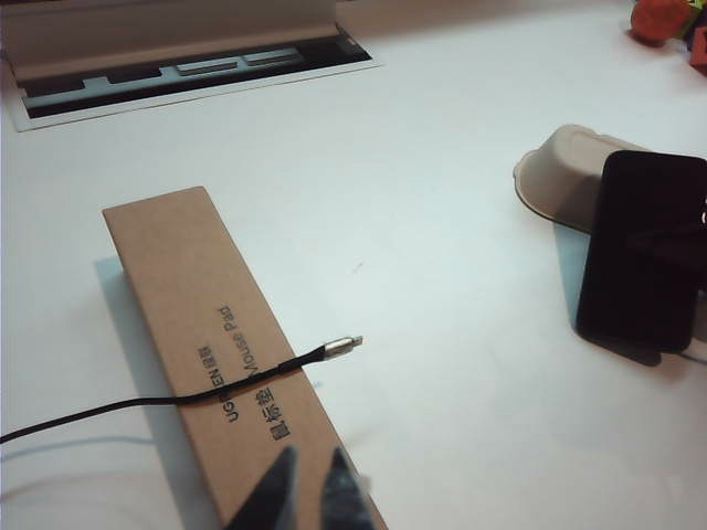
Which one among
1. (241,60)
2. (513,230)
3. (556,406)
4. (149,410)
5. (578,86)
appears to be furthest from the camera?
(578,86)

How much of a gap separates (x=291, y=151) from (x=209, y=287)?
0.227m

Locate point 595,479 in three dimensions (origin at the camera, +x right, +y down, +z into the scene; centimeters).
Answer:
(15.3, 14.1, 33.2)

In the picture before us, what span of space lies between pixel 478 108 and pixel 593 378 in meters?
0.342

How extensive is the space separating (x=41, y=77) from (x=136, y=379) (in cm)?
35.2

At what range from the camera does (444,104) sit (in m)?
0.583

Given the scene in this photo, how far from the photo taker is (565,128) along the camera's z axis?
501 millimetres

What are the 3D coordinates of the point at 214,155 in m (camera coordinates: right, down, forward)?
(-0.137, -0.103, 0.466)

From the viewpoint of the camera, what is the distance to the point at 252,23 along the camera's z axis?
0.598 m

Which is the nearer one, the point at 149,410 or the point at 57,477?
the point at 57,477

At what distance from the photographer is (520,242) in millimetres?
461

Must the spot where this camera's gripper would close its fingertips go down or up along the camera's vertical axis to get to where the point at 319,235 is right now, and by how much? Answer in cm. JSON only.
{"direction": "up", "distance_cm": 6.4}

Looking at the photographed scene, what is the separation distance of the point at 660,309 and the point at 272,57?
0.477m

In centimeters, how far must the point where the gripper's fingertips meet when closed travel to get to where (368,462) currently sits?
23.6

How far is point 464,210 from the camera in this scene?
475 mm

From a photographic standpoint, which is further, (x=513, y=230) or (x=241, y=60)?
(x=241, y=60)

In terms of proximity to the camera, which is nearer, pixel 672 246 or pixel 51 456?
pixel 51 456

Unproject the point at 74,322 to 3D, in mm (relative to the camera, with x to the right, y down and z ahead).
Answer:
(-195, 38, 341)

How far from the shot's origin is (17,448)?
287 millimetres

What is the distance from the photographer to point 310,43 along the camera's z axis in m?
0.619

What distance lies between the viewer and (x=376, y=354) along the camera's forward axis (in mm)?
363

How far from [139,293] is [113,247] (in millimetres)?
117

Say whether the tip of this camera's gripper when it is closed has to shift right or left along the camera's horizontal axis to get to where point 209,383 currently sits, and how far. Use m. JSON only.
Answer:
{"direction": "left", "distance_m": 0.071}

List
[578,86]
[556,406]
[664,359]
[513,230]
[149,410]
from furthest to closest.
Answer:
1. [578,86]
2. [513,230]
3. [664,359]
4. [556,406]
5. [149,410]

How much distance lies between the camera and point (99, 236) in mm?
388

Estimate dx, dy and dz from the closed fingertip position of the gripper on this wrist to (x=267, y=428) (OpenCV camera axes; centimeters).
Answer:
(-3.8, 4.4, 15.7)

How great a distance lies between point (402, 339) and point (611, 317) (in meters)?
0.171
